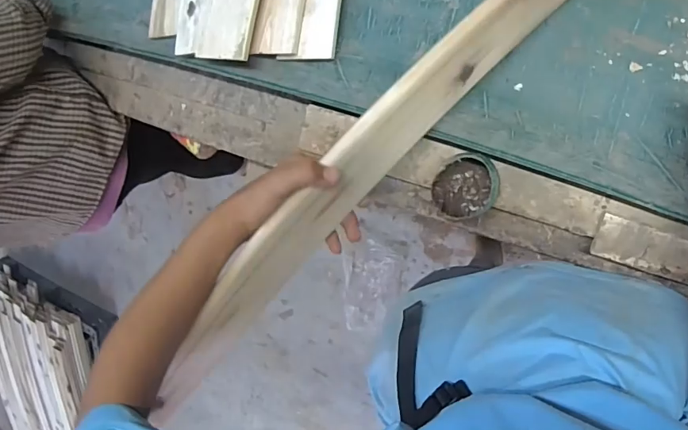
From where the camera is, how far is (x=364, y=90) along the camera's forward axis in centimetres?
50.5

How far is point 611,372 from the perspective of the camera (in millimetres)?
326

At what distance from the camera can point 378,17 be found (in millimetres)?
516

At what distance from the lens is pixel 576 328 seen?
0.359 meters

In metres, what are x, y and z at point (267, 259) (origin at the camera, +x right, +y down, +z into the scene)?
(-0.071, 0.039, 0.445)

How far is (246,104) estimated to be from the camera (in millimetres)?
610

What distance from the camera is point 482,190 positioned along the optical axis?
1.536 ft

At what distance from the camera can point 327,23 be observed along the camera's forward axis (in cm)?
51.0

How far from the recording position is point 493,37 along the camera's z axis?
1.324 feet

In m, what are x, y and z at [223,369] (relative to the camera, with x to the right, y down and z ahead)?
(-0.493, 0.569, 1.789)

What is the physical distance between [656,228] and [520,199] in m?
0.144

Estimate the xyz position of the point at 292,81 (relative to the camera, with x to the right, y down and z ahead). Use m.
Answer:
(-0.063, -0.145, 0.533)

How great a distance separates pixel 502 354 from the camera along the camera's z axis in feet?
1.206
